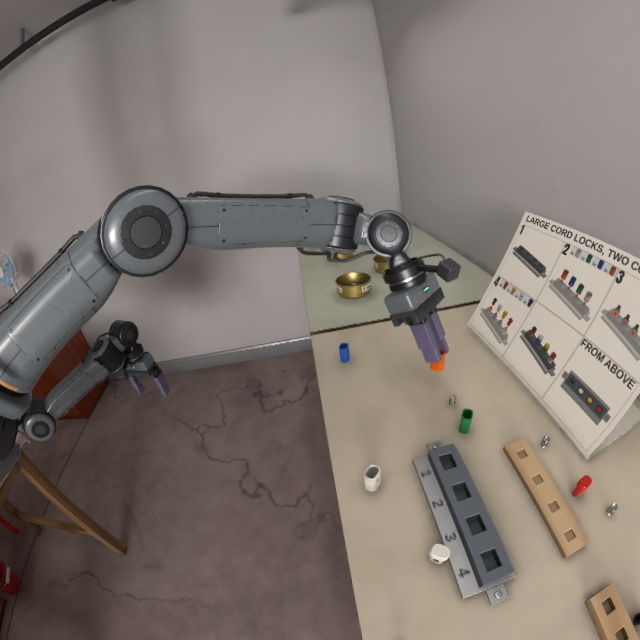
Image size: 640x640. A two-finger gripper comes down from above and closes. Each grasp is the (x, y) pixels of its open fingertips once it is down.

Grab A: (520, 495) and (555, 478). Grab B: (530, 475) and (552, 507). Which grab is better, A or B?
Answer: A

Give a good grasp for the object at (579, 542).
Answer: [[526, 503], [559, 486]]

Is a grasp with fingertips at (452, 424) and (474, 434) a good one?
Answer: Yes

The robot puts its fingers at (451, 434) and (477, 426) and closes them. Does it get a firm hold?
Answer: Yes

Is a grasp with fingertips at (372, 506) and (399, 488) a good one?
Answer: No

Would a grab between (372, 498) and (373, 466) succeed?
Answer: Yes

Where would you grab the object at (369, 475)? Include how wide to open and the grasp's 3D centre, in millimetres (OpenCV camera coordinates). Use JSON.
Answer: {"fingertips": [[360, 476], [385, 488]], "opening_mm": 40, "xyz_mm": [73, 225, 396]}

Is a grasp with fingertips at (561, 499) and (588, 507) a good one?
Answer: No

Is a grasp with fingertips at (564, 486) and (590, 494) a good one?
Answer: Yes

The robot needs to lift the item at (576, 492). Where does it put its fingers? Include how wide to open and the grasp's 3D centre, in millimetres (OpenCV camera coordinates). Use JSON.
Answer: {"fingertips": [[570, 482], [586, 499]], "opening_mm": 39, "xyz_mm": [359, 238, 291]}

